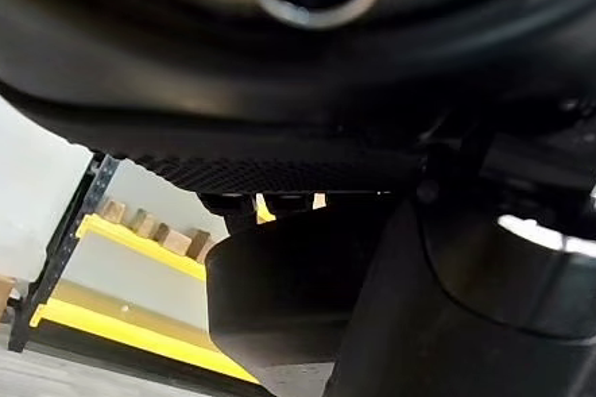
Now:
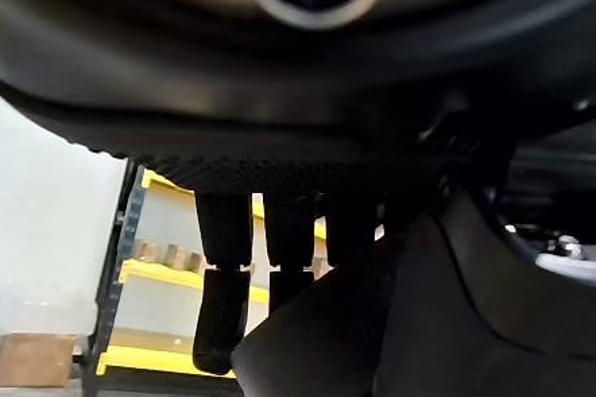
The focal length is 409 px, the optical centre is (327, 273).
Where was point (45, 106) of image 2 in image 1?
on the gripper
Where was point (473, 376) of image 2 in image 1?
on the gripper
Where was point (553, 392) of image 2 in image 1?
on the gripper
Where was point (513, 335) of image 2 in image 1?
on the gripper
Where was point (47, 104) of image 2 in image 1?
on the gripper
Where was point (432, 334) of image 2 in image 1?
on the gripper
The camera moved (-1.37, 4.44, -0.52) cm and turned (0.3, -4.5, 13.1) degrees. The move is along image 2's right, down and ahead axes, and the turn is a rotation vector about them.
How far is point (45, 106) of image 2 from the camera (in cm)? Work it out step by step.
Same point in image 1: it moves with the camera, so can't triangulate
Estimated depth ≈ 6.2 cm
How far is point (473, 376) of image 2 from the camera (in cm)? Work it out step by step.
Same point in image 1: it moves with the camera, so can't triangulate
Estimated depth ≈ 7.0 cm
